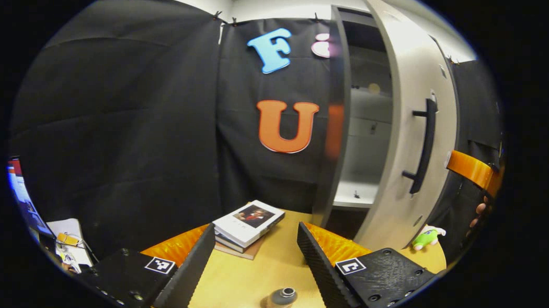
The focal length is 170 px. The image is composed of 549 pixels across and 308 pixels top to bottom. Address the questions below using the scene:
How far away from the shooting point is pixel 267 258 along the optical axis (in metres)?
0.496

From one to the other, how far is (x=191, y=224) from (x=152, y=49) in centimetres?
102.7

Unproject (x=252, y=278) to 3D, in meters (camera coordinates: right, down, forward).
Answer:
(-0.058, 0.453, 0.390)

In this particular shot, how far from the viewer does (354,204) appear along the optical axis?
37.0 centimetres

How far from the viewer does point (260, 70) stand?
79.3 centimetres

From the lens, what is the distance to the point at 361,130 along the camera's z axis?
1.841ft

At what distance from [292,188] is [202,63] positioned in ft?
2.855

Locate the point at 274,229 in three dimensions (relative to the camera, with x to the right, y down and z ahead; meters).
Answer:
(0.007, 0.382, 0.677)

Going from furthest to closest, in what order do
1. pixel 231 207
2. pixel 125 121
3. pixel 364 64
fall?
1. pixel 231 207
2. pixel 364 64
3. pixel 125 121

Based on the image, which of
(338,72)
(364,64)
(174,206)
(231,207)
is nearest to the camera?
(338,72)

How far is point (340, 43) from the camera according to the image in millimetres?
289

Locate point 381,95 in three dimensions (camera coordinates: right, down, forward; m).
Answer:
(0.418, -0.255, 0.515)

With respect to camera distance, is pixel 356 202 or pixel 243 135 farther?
pixel 243 135

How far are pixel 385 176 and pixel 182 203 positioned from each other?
33.99 inches

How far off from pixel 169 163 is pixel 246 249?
0.526m

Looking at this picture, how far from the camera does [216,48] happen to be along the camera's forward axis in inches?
28.25

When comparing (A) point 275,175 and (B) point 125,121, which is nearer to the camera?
(B) point 125,121

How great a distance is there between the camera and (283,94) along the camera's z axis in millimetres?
787

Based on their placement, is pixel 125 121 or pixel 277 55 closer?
pixel 125 121

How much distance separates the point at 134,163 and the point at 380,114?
993 millimetres

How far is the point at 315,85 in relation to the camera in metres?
0.746

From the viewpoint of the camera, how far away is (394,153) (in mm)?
309

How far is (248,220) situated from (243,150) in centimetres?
43.1
